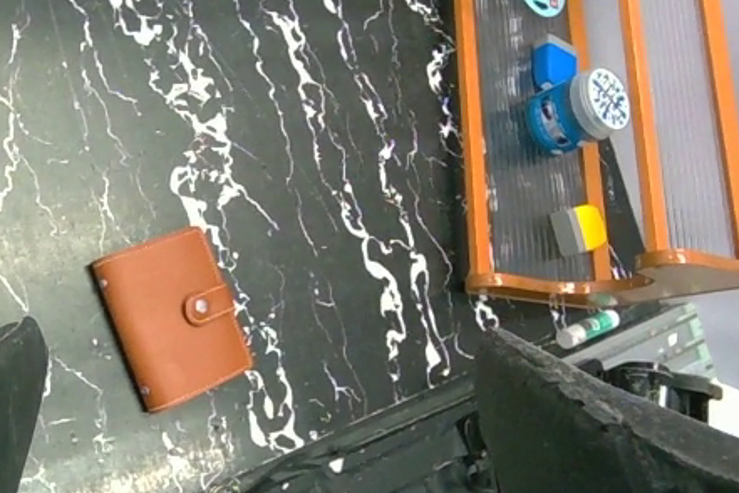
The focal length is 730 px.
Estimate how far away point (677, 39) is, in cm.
72.4
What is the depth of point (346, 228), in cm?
58.1
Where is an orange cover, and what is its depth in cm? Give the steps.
Pixel: (161, 284)
Edges: (146, 241), (203, 391)
Size in pixels = √((203 - 146)² + (391 - 241)²) = 160 px
Real size ≈ 10.4 cm
Distance from the camera = focal length × real size / size in pixels = 730 × 10.4 / 160 = 47.5 cm
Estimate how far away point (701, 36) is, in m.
0.71
